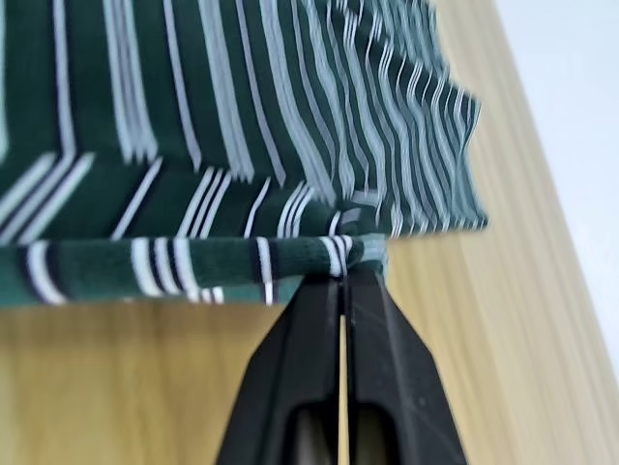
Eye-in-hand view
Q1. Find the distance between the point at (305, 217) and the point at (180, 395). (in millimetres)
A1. Approximately 93 mm.

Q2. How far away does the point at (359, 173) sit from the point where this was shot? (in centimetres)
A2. Approximately 20.2 cm.

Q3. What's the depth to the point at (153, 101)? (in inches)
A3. Approximately 4.7 in.

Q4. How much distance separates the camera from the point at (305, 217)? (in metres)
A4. Approximately 0.150 m.

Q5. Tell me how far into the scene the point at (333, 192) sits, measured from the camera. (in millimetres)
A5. Approximately 176 mm.

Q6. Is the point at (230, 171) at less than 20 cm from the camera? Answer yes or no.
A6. Yes.

